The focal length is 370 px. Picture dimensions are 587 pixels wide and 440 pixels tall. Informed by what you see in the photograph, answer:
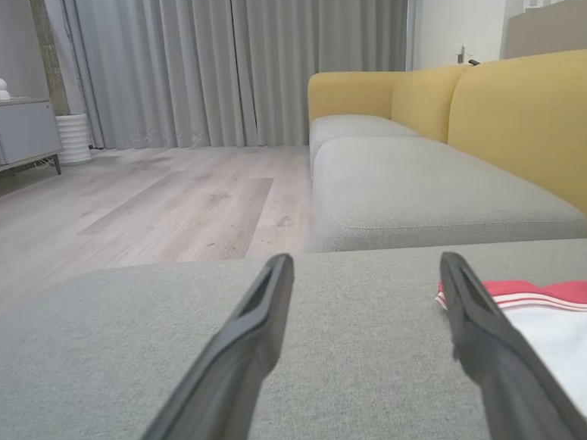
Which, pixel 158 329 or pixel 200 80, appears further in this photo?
pixel 200 80

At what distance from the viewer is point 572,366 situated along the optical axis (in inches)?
8.19

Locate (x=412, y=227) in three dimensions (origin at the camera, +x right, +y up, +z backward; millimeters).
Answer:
(215, -13, -646)

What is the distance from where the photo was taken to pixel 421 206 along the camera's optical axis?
0.691 m

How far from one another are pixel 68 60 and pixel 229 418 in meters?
4.256

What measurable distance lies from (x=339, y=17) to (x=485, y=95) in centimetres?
259.6

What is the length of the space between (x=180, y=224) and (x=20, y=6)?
8.021 ft

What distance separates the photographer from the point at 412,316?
30.5 cm

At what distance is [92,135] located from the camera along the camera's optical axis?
3.839 metres

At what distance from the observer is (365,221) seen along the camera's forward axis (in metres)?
0.672

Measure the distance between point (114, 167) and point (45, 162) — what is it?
49.2 centimetres

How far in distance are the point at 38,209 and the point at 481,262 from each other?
2.219 metres

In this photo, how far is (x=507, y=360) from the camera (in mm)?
64

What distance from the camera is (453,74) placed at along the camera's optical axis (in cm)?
160.1

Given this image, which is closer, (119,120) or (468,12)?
(468,12)

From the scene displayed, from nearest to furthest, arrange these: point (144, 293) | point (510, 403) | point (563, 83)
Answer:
1. point (510, 403)
2. point (144, 293)
3. point (563, 83)

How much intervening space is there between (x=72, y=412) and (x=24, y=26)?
359.3cm

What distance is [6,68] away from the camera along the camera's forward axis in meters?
2.813

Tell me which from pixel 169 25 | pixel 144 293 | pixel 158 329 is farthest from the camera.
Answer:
pixel 169 25

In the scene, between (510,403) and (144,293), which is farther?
(144,293)

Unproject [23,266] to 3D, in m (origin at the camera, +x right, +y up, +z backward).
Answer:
(-0.912, -0.163, -1.415)

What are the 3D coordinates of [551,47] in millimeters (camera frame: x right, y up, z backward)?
(987, 678, -1279)

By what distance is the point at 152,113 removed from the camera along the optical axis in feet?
12.353
